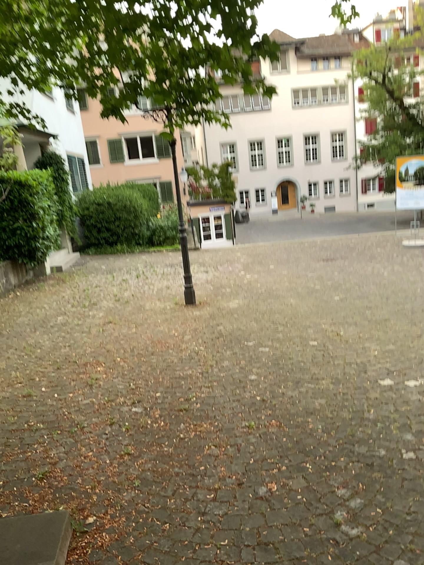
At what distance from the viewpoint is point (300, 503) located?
236cm

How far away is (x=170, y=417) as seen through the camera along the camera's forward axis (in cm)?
346

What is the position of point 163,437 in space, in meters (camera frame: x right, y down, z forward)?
(-0.33, 1.05, 3.17)

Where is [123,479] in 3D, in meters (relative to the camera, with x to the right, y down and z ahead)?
(-0.51, 1.14, 2.71)

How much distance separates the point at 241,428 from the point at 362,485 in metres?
0.96

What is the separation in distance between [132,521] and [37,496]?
655 mm

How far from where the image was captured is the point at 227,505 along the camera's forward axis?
2.39 m

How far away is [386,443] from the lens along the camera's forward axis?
282 centimetres

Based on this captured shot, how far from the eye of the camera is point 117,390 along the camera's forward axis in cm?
406

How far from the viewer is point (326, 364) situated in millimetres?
4262

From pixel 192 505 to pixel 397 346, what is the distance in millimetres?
2897

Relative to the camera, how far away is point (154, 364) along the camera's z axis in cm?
466

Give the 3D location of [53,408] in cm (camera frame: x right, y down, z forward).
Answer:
(-129, 103, 380)

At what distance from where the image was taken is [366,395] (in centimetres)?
352

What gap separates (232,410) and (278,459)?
765mm

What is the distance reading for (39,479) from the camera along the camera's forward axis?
281cm
